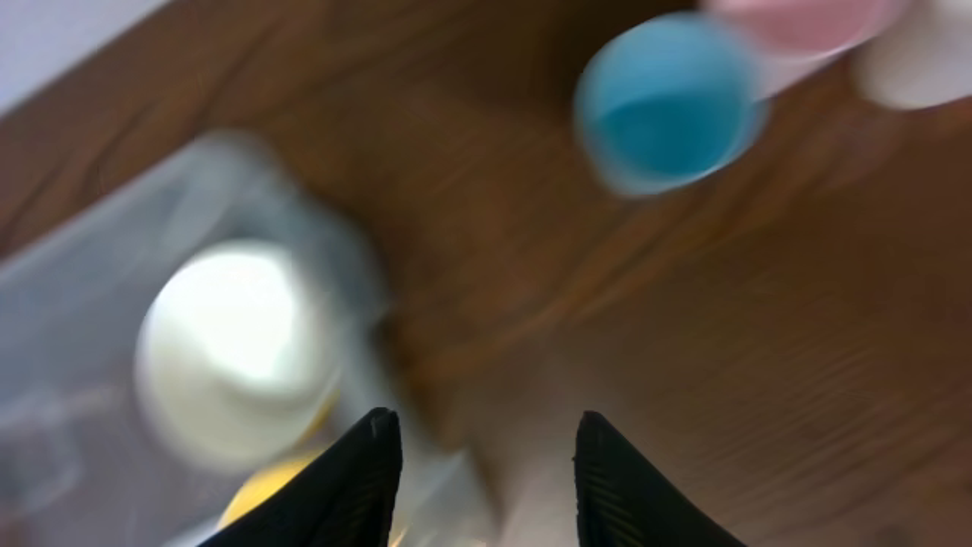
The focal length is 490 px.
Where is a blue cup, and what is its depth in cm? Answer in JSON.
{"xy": [670, 108], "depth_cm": 24.5}
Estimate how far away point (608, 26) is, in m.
0.312
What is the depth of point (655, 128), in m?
0.252
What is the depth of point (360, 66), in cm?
34.2
